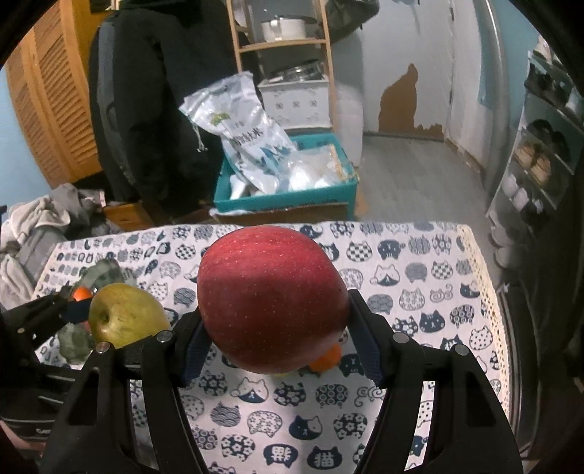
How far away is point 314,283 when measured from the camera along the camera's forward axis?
0.273 feet

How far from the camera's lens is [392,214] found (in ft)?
3.015

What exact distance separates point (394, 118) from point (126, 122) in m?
1.607

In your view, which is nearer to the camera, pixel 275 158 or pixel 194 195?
pixel 275 158

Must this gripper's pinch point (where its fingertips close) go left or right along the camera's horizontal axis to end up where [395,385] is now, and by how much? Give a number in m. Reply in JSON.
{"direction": "right", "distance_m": 0.032}

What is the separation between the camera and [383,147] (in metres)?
1.321

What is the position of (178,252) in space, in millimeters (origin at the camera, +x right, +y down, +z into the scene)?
(-198, 31, 399)

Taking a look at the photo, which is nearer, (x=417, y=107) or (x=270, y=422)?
(x=270, y=422)

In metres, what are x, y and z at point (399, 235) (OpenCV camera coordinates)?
(0.198, -0.001, 0.346)

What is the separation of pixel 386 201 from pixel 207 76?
2.963 feet

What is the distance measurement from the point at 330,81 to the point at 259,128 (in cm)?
27.3

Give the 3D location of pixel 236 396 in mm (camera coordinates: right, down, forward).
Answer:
(-61, 212, 239)

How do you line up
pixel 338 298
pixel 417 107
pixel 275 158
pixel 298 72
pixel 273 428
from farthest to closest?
1. pixel 417 107
2. pixel 298 72
3. pixel 275 158
4. pixel 273 428
5. pixel 338 298

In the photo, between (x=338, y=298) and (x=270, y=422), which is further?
(x=270, y=422)

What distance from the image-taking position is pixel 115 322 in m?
0.102

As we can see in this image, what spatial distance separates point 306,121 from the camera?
2.219 feet

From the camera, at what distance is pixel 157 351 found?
0.205 ft

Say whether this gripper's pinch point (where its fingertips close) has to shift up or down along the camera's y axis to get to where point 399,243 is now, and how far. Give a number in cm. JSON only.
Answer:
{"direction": "up", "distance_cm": 2.4}

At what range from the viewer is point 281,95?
0.614 metres

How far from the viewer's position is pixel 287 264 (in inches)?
3.21

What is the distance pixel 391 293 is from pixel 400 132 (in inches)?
61.49

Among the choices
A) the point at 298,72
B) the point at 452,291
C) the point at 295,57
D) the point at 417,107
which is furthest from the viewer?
the point at 417,107

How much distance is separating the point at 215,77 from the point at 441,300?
0.776 meters

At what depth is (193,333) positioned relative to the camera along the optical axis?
0.254 ft

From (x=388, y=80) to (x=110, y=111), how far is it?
154.8 centimetres

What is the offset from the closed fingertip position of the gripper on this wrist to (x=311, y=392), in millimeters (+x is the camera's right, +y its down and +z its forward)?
(36, 163, 105)

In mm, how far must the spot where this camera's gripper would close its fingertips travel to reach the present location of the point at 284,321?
55
